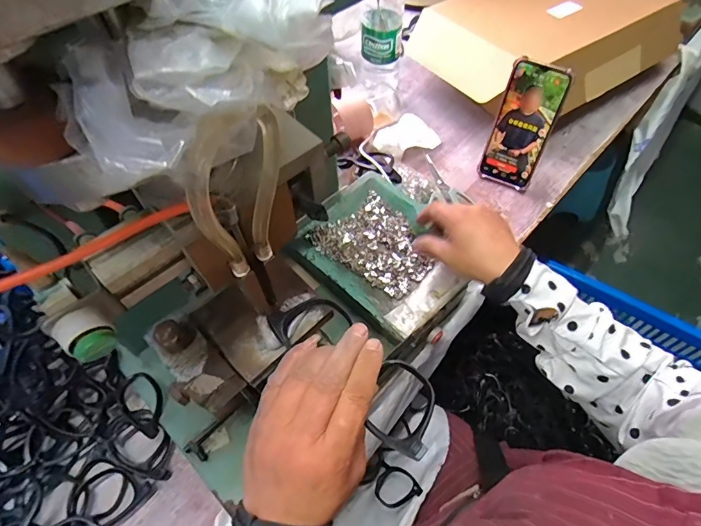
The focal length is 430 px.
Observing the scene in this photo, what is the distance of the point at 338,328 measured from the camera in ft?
1.649

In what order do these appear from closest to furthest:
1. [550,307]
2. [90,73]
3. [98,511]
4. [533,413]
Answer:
[90,73] < [550,307] < [98,511] < [533,413]

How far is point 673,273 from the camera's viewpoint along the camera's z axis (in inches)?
53.11

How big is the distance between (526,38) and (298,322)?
1.034 metres

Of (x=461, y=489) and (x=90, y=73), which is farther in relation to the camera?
(x=461, y=489)

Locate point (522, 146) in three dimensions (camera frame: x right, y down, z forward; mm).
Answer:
(245, -165, 588)

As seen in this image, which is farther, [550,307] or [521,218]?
[521,218]

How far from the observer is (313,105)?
17.02 inches

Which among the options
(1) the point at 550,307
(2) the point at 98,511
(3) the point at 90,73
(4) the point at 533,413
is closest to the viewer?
(3) the point at 90,73

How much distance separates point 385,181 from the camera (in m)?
0.550

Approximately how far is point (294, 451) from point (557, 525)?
0.507 feet

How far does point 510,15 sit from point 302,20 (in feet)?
3.609

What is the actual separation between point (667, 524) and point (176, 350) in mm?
306

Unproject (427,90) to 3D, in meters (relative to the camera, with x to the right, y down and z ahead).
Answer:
(0.138, -0.305, 0.748)

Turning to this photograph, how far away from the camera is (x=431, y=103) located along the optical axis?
73.9cm

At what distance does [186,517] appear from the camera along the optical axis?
0.418 metres

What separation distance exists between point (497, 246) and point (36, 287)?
32.9cm

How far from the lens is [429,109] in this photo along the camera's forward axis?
28.75 inches

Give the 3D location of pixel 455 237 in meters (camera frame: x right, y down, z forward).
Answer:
(0.102, -0.024, 0.402)

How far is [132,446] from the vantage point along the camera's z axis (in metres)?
0.457

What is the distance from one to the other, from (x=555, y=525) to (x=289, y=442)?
0.521ft

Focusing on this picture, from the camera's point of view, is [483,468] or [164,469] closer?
[164,469]

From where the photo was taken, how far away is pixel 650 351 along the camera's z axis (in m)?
0.363
